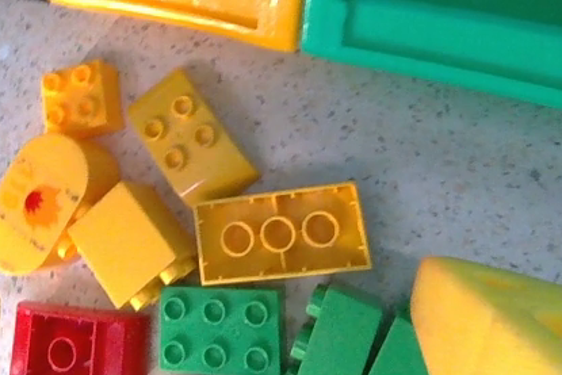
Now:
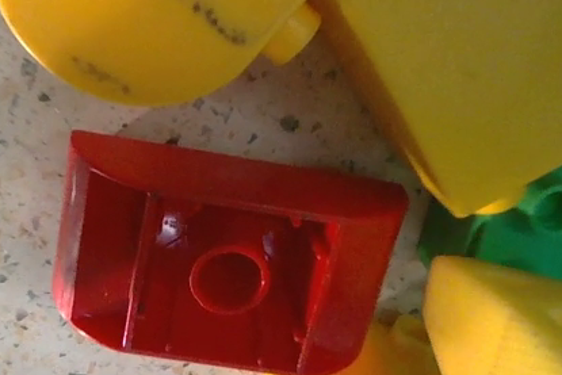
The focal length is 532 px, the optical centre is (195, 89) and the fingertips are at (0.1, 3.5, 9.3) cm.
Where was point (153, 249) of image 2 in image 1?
[32, 339]
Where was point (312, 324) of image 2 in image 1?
[91, 373]
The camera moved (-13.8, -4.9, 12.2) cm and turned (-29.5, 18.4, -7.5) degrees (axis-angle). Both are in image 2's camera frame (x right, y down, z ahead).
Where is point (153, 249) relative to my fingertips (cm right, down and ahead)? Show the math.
Same point in image 1: (32, 339)
Lens distortion: small
With the camera's turn undone = (32, 339) rotated by (29.5, -18.4, 7.5) degrees = (-175, 26)
Parallax in x = -175 - 153 = -328 px
Pixels from centre = -175 - 195 = -370 px
Depth = (focal length * move right - pixels from centre * move ahead) / parallax = (532 * (-13.8) - (-370) * 12.2) / (-328) = (-7341.6 - (-4514)) / (-328) = -2827.6 / (-328) = 8.6 cm
Right of the camera = (x - centre x) * depth / focal length = (153 - 195) * 8.6 / 532 = -0.7 cm
Down from the camera = (y - centre y) * depth / focal length = (249 - 89) * 8.6 / 532 = 2.6 cm
Offset = (right, down, depth) - fingertips = (-0.7, 2.6, 8.6) - (0.1, 3.5, 9.3) = (-0.8, -0.9, -0.7) cm
Between the fingers? maybe
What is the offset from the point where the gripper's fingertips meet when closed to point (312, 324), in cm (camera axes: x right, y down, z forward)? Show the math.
Same point in image 1: (91, 373)
Lens distortion: small
With the camera's turn undone = (91, 373) rotated by (29.5, -18.4, 7.5) degrees = (-102, 62)
Parallax in x = -102 - 312 = -414 px
Pixels from centre = -102 - 195 = -297 px
Depth = (focal length * move right - pixels from centre * move ahead) / parallax = (532 * (-13.8) - (-297) * 12.2) / (-414) = (-7341.6 - (-3623.4)) / (-414) = -3718.2 / (-414) = 9.0 cm
Right of the camera = (x - centre x) * depth / focal length = (312 - 195) * 9.0 / 532 = 2.0 cm
Down from the camera = (y - centre y) * depth / focal length = (324 - 89) * 9.0 / 532 = 4.0 cm
Offset = (right, down, depth) - fingertips = (2.0, 4.0, 9.0) - (0.1, 3.5, 9.3) = (1.9, 0.5, -0.3) cm
Between the fingers? yes
